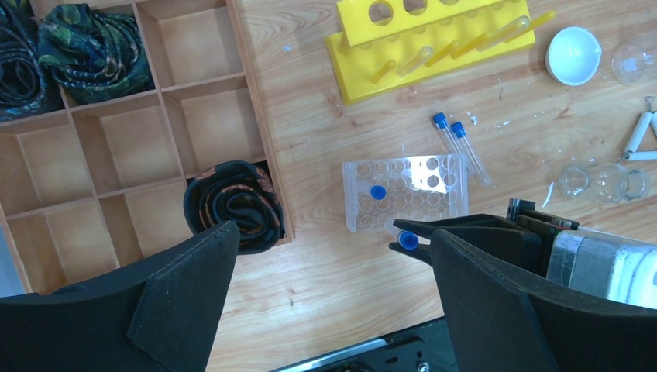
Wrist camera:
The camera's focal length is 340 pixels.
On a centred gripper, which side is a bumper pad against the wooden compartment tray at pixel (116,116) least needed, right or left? Right
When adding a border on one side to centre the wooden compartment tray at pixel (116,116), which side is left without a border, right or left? Right
